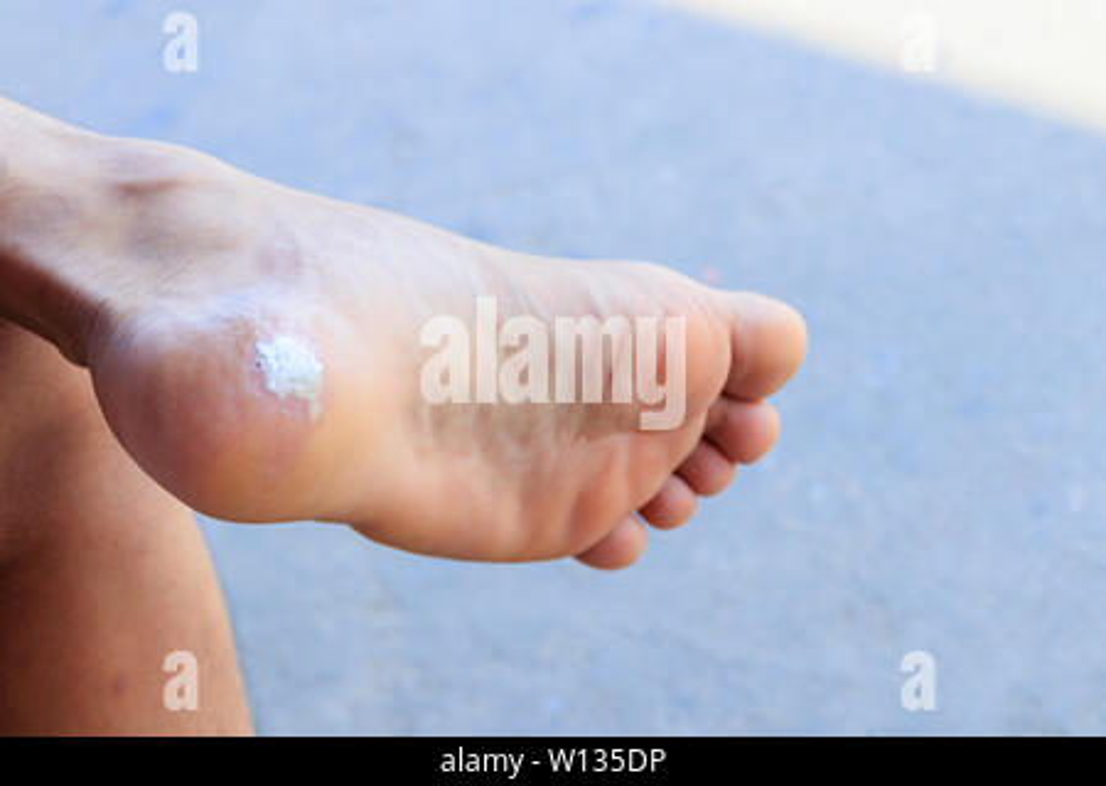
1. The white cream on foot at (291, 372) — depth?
~27.4 inches
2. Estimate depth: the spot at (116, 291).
~28.2 inches
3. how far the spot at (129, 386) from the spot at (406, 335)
~4.3 inches
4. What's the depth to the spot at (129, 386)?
~26.8 inches
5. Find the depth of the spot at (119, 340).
~27.3 inches
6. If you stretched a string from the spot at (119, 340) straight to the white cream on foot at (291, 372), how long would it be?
~2.1 inches
